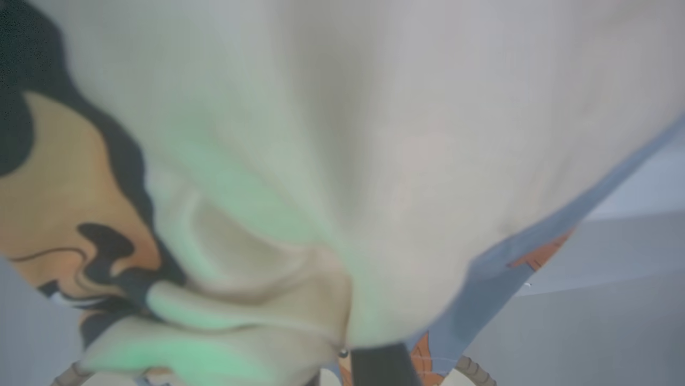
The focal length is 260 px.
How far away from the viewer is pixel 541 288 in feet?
1.20

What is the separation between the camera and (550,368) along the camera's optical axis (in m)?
0.32

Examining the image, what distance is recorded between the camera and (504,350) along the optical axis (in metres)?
0.32

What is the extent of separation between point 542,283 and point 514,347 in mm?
108

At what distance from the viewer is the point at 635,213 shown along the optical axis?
456 mm

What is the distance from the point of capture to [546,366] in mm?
317

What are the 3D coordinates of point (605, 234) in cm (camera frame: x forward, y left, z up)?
(42.5, -44.6, -4.6)

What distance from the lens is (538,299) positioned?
356 mm

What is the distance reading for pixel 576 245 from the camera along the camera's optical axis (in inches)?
16.02

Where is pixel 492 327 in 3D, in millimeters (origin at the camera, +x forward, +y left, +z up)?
(328, -191, -154)

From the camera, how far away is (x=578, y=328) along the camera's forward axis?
1.132 ft

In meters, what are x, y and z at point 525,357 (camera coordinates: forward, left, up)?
(0.320, -0.230, -0.190)

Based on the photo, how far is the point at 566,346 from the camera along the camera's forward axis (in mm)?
332
